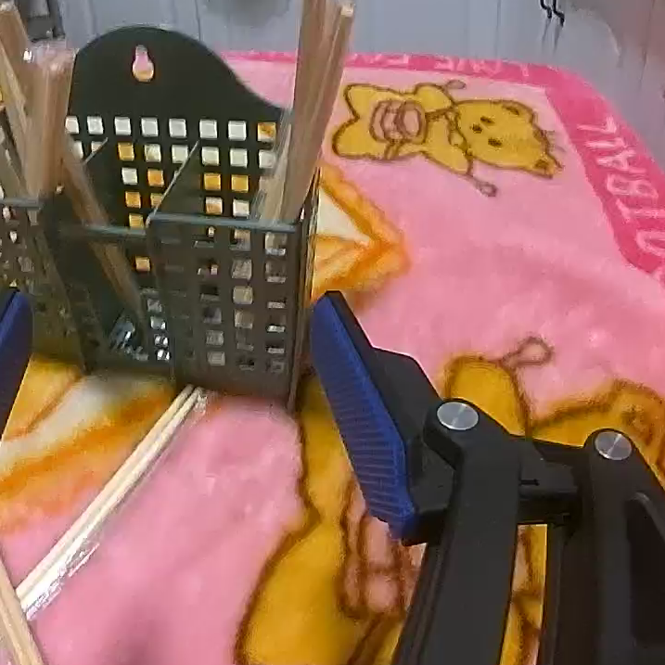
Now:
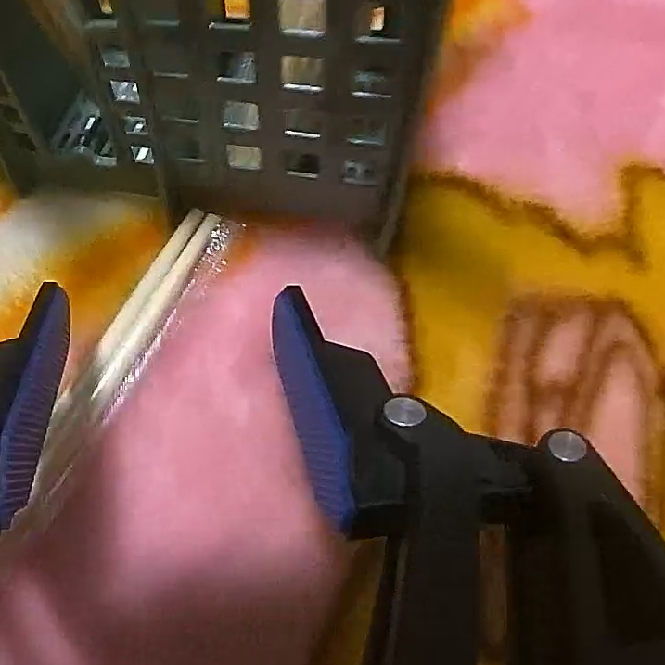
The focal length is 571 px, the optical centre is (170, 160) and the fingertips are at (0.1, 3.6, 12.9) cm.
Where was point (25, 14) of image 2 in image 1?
[104, 277]
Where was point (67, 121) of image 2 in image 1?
[114, 331]
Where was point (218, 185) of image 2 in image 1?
[202, 372]
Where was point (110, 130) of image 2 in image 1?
[141, 339]
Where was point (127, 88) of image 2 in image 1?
[158, 321]
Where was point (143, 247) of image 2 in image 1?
[159, 404]
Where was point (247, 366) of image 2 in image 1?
[214, 463]
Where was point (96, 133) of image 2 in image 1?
[133, 340]
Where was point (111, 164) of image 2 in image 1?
[144, 359]
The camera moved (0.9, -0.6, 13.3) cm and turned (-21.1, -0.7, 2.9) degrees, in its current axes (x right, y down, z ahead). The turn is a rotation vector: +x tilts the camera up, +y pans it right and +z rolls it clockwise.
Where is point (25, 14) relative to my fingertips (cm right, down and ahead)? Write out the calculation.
Match in image 1: (104, 277)
Lens distortion: small
Without the rotation = (104, 277) rotated by (21.1, 0.7, -2.9) degrees = (112, 67)
Disparity in x = 112 - 25 = 87 px
Pixels from centre = 112 - 170 = -58 px
Depth = (focal length * move right - pixels from centre * move ahead) / disparity = (571 * 0.9 - (-58) * 13.3) / 87 = (513.9 - (-771.4)) / 87 = 1285.3 / 87 = 14.8 cm
Right of the camera ~ -3.9 cm
Down from the camera ~ -4.0 cm
Offset = (right, down, depth) - fingertips = (-3.9, -4.0, 14.8) - (0.1, 3.6, 12.9) = (-4.0, -7.6, 1.9) cm
Would the fingertips close on that exact spot? no
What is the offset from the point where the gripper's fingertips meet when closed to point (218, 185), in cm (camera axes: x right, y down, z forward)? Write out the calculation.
Match in image 1: (202, 372)
Lens distortion: too large to triangulate
Depth by eye ~ 14.6 cm
Right of the camera = (x - centre x) * depth / focal length = (218 - 170) * 14.6 / 571 = 1.2 cm
Down from the camera = (y - centre y) * depth / focal length = (185 - 160) * 14.6 / 571 = 0.6 cm
Offset = (right, down, depth) - fingertips = (1.2, 0.6, 14.6) - (0.1, 3.6, 12.9) = (1.1, -3.0, 1.7) cm
Would the fingertips close on that exact spot? no
